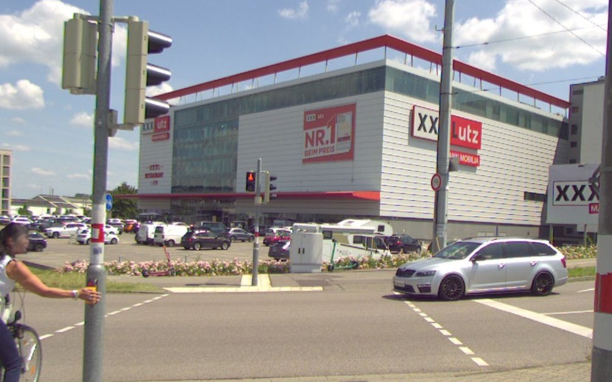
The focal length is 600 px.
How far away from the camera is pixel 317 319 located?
1030 cm

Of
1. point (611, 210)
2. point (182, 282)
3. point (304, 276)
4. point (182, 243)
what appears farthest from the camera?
point (182, 243)

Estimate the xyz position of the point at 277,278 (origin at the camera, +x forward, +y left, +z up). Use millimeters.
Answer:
(18177, 870, -2581)

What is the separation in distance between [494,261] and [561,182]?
33187mm

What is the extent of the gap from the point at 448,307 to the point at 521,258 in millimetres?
3538

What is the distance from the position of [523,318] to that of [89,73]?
8.47 m

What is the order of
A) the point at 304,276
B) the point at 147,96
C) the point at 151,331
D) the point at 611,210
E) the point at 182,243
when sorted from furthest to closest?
the point at 182,243
the point at 611,210
the point at 304,276
the point at 151,331
the point at 147,96

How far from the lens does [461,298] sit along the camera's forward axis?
13765 millimetres

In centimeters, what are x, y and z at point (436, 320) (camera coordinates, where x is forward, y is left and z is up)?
(1021, -224, -215)

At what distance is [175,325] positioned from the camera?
384 inches

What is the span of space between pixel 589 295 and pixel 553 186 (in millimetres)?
32414

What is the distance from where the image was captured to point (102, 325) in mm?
9718

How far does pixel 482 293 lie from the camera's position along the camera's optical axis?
14.8 metres

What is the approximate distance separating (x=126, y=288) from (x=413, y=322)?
8844 millimetres

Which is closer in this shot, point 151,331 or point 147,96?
point 147,96

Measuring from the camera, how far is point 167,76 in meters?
5.10

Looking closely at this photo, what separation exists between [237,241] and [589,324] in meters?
59.9

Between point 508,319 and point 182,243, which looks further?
point 182,243

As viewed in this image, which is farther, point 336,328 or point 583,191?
point 583,191

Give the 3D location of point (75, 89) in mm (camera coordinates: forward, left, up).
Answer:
(4926, 1854, 778)

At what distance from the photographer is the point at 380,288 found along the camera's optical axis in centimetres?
1653

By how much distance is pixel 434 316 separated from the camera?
35.4ft

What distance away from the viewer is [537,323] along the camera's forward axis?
32.7ft
